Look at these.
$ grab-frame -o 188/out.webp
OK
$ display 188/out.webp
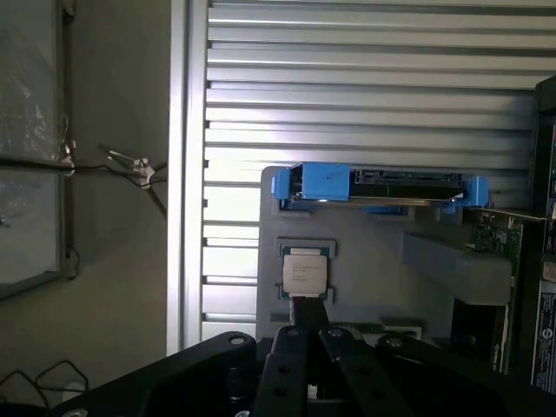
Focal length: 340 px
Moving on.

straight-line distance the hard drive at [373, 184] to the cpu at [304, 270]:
15.9 centimetres
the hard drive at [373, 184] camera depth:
19.3 centimetres
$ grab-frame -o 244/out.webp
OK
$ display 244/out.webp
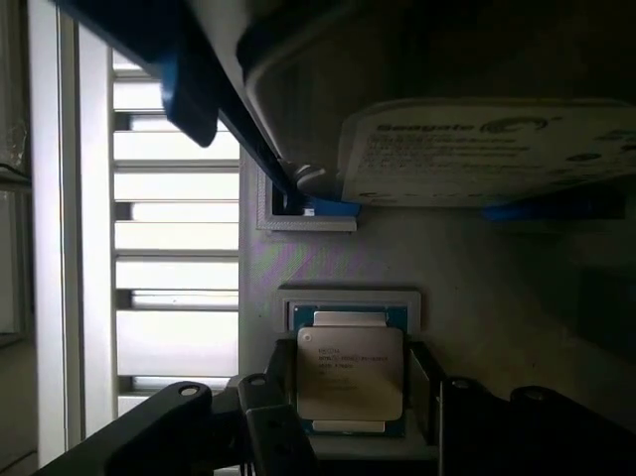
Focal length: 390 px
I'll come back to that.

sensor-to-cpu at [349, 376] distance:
14.6 centimetres
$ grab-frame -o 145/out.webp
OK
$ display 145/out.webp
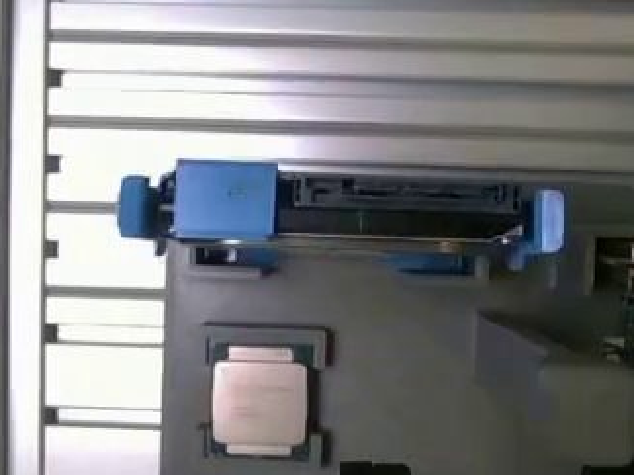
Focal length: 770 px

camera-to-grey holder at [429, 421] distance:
35.4 centimetres
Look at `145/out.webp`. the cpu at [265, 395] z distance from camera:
34.1 centimetres
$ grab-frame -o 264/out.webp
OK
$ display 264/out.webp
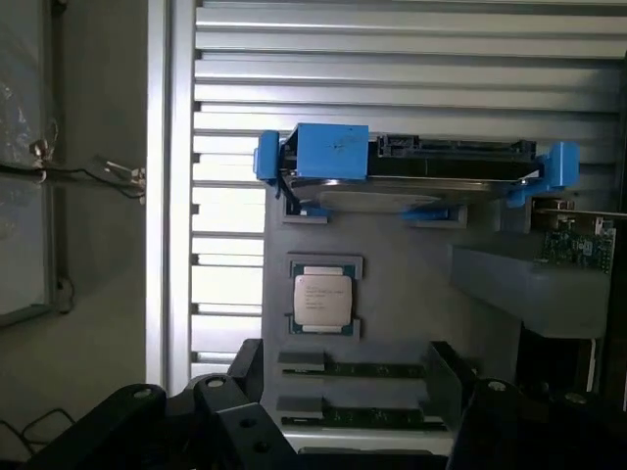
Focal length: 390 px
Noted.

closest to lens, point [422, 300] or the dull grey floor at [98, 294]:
point [422, 300]
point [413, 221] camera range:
29.0 centimetres
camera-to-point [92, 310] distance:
114.4 centimetres
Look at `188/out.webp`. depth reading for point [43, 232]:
106.7 centimetres
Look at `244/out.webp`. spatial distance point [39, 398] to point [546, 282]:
23.2 centimetres
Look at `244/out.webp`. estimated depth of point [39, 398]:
17.8 centimetres
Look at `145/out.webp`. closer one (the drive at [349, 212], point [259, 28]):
the drive at [349, 212]
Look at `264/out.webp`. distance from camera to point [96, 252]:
113.3 centimetres
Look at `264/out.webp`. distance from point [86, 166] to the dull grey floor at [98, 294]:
37.5 centimetres
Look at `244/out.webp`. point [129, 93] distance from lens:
17.5 centimetres
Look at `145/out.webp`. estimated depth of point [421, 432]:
35.4 centimetres
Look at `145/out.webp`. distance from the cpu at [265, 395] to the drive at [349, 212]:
15.9 centimetres
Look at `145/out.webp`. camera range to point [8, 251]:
36.9 centimetres
